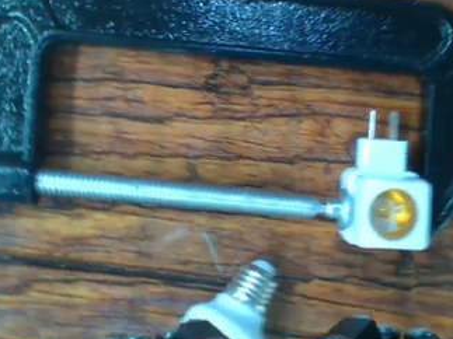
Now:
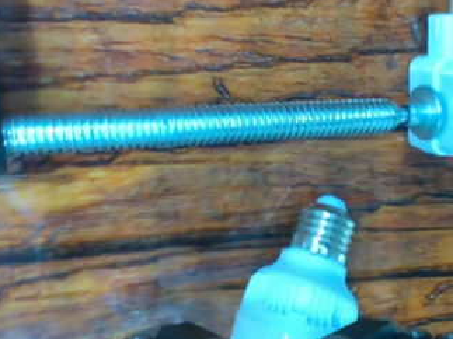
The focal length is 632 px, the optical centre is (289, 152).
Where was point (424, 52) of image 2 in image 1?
[354, 164]
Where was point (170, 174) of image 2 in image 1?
[150, 225]
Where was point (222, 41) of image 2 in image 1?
[197, 139]
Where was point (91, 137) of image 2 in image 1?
[92, 190]
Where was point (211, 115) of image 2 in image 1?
[173, 186]
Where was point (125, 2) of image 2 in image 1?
[134, 107]
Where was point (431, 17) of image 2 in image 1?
[359, 139]
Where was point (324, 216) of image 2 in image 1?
[253, 275]
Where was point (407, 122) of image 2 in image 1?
[324, 213]
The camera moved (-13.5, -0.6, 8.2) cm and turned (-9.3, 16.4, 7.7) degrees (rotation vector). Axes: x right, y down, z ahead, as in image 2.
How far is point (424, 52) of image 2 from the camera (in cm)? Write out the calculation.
Same point in image 1: (354, 164)
Lens distortion: small
Corrected for the turn = (354, 164) rotated by (9.3, -16.4, -7.7) degrees = (165, 63)
Parallax in x = 165 - 424 = -259 px
Pixels from centre = 165 - 289 = -124 px
Depth = (focal length * move right - pixels from centre * move ahead) / parallax = (632 * (-13.5) - (-124) * 8.2) / (-259) = (-8532 - (-1016.8)) / (-259) = -7515.2 / (-259) = 29.0 cm
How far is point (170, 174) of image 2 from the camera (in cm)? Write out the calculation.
Same point in image 1: (150, 225)
Lens distortion: small
Corrected for the turn = (150, 225) rotated by (9.3, -16.4, -7.7) degrees = (-50, 157)
Parallax in x = -50 - 170 = -220 px
Pixels from centre = -50 - 289 = -339 px
Depth = (focal length * move right - pixels from centre * move ahead) / parallax = (632 * (-13.5) - (-339) * 8.2) / (-220) = (-8532 - (-2779.8)) / (-220) = -5752.2 / (-220) = 26.1 cm
